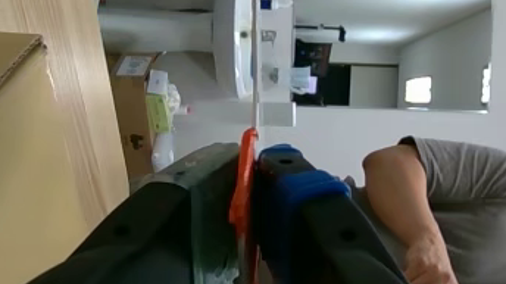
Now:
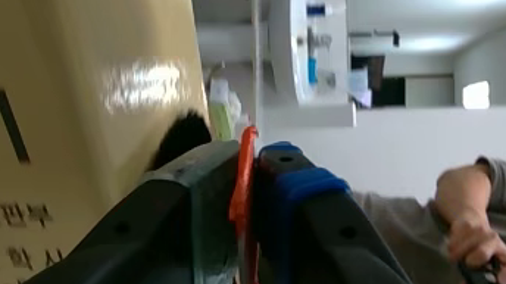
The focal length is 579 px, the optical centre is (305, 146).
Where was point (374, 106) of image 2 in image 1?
[317, 99]
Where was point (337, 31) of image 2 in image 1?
[282, 26]
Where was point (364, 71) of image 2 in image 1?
[307, 67]
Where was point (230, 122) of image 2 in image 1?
[168, 115]
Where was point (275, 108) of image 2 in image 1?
[214, 101]
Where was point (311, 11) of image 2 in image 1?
[256, 5]
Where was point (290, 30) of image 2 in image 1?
[234, 23]
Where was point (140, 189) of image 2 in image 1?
on the gripper
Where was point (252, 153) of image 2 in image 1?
on the gripper
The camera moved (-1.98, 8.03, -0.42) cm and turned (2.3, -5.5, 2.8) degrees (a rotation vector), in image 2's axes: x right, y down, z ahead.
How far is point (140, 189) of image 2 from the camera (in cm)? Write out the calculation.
Same point in image 1: it moves with the camera, so can't triangulate
Depth by eye ≈ 10.0 cm
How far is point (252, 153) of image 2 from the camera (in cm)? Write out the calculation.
Same point in image 1: it moves with the camera, so can't triangulate
Depth by eye ≈ 12.4 cm
